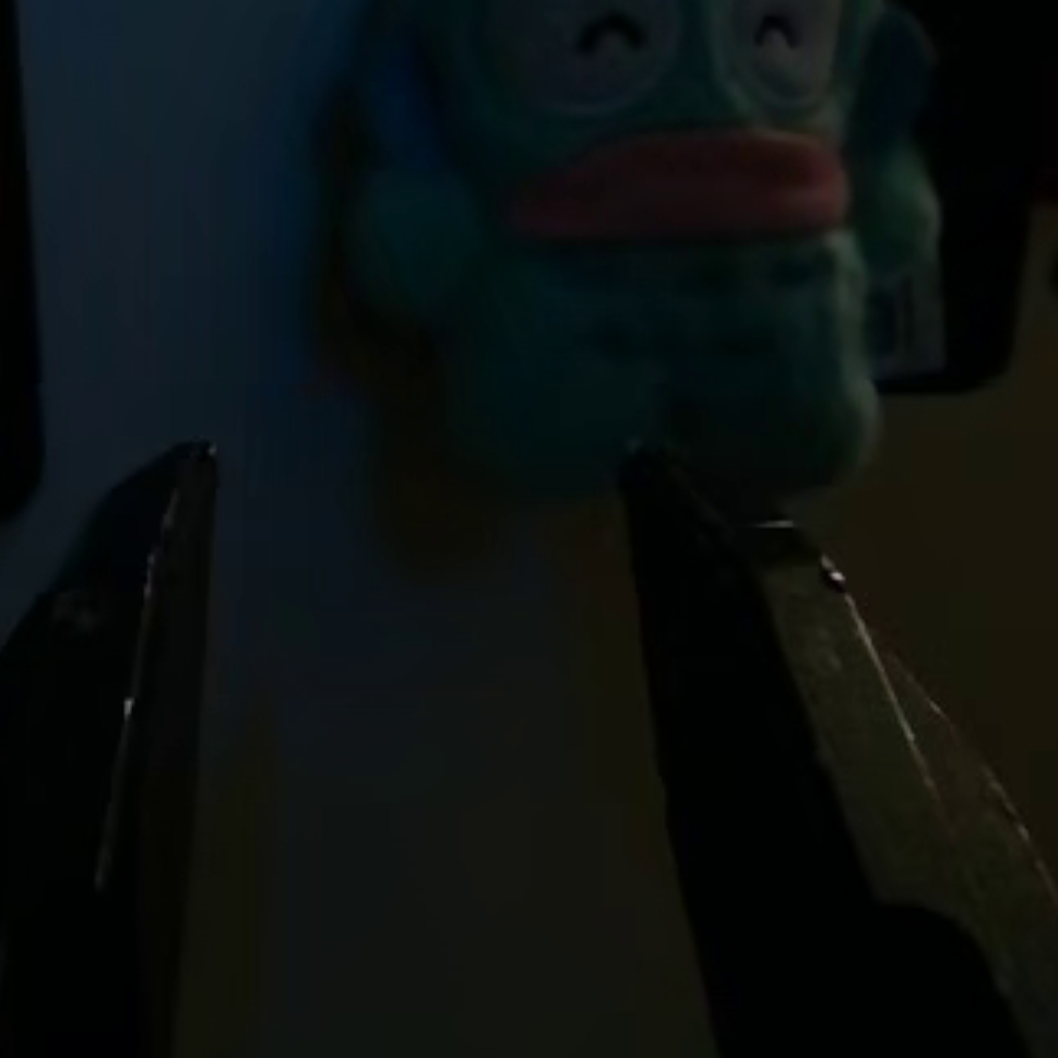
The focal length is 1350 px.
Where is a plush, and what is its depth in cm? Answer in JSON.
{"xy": [643, 188], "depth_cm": 17.4}
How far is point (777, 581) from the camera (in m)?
0.08
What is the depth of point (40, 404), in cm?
17.7
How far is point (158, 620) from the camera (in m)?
0.09
